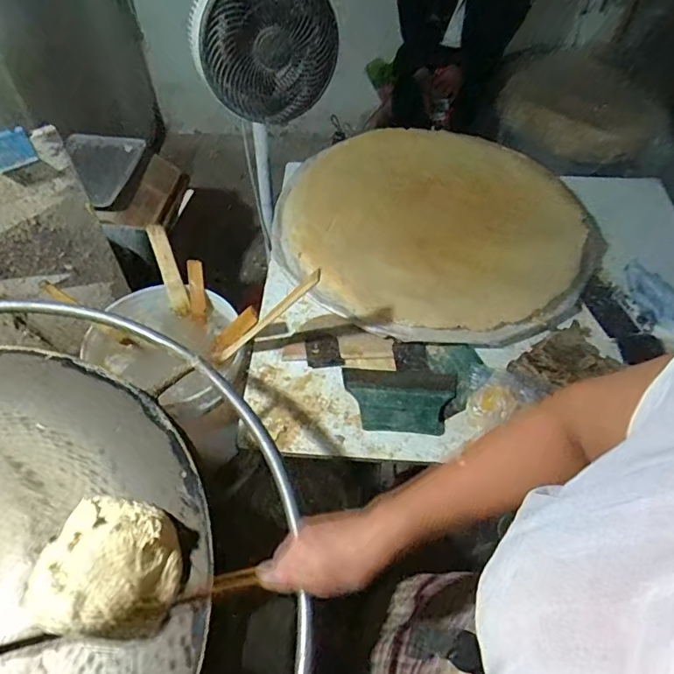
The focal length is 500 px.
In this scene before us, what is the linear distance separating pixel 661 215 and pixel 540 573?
3.989 ft

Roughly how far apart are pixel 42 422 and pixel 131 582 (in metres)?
0.254

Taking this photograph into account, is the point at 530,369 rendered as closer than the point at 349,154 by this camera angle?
Yes

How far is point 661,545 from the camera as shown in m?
0.239

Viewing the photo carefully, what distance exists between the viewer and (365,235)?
103.7 cm

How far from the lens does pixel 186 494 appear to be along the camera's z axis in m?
0.557

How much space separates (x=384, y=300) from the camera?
3.139 ft

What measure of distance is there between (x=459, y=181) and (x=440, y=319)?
401 mm

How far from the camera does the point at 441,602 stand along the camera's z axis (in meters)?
0.632

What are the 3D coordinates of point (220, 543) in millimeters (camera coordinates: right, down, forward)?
(-250, 441, 1066)

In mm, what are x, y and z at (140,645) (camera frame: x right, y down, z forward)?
(-184, 288, 465)

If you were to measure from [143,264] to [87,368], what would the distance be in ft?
2.474

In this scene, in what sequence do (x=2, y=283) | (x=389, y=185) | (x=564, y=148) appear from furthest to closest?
1. (x=564, y=148)
2. (x=389, y=185)
3. (x=2, y=283)

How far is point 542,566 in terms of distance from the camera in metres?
0.280

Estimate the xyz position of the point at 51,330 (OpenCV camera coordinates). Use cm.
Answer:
(-59.0, -1.4, 103.0)

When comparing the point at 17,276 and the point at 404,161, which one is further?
the point at 404,161

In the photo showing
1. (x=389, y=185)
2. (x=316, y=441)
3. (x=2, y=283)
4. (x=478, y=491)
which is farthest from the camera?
(x=389, y=185)

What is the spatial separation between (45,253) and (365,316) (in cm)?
62.2

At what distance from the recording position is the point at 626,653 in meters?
0.237

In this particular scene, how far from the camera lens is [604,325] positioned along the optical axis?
3.217 feet

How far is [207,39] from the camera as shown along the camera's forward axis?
3.182 ft

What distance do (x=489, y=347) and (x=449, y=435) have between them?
0.200 m
